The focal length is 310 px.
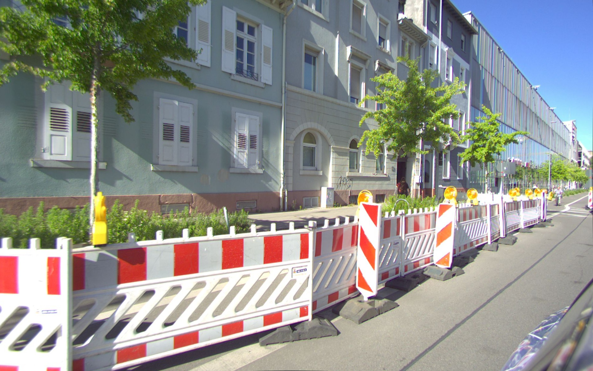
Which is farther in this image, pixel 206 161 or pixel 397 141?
pixel 397 141

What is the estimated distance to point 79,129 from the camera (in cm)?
798

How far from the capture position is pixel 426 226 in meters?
5.40

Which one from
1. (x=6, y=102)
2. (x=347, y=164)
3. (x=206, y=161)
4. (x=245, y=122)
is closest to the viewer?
(x=6, y=102)

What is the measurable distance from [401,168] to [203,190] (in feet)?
53.3

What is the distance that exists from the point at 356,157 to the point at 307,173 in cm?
413

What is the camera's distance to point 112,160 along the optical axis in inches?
337

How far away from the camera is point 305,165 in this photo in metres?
14.4

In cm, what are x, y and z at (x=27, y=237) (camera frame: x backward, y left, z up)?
(-393, 340, -69)

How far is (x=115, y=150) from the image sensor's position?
8.62 m

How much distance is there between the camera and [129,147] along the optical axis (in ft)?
29.0

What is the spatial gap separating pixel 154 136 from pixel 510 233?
35.3 ft

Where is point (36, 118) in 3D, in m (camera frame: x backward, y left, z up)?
(-7.43, 6.19, 1.47)

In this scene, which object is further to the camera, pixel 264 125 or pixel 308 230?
pixel 264 125

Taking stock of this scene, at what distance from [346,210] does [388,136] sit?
4.64m

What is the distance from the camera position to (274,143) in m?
12.6

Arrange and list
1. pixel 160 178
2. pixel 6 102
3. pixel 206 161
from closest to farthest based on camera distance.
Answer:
pixel 6 102 < pixel 160 178 < pixel 206 161

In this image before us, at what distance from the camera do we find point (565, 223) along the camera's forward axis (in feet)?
40.6

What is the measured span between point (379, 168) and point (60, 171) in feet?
50.9

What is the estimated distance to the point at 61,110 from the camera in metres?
7.72

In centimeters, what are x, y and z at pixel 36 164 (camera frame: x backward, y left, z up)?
(-741, 619, 41)

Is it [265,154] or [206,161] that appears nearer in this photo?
[206,161]

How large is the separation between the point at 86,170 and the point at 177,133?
2706 millimetres
